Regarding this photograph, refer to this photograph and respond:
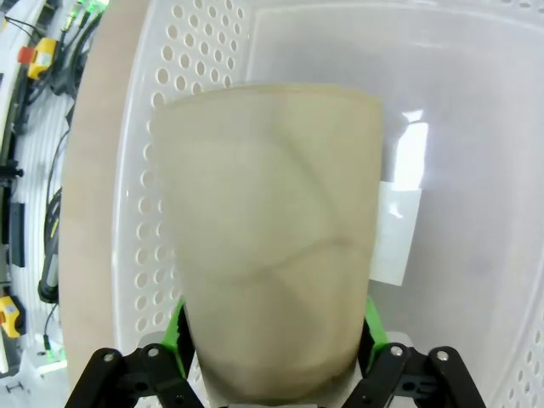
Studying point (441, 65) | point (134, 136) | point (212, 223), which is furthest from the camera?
point (441, 65)

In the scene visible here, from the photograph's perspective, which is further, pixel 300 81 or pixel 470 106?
pixel 300 81

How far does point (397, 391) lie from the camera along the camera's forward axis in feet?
0.28

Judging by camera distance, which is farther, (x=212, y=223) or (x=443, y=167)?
(x=443, y=167)

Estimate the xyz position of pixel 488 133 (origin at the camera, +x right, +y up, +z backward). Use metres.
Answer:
(0.117, 0.044, -0.136)

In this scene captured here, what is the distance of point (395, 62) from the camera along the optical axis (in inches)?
6.06

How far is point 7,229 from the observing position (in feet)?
1.90

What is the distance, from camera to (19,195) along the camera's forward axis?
55.5cm

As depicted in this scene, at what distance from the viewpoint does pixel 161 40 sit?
0.12 m

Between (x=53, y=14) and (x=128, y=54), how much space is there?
2.227 feet

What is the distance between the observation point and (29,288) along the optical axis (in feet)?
1.78

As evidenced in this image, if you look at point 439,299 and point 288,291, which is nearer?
point 288,291

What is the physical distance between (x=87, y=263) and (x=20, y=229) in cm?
51.0

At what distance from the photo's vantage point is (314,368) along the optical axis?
0.09 metres

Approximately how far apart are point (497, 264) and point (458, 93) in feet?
0.32

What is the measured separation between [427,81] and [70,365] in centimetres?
41.7

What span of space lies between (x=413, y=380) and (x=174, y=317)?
0.301ft

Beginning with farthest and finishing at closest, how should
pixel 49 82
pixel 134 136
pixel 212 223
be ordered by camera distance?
pixel 49 82 > pixel 134 136 > pixel 212 223

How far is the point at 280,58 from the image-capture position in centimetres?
17.9

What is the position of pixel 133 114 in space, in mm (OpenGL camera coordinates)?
(-61, 43, -120)

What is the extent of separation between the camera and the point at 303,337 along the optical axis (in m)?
0.09

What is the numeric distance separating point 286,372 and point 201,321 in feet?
0.10

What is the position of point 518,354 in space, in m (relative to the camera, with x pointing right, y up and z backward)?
(0.144, -0.082, -0.126)
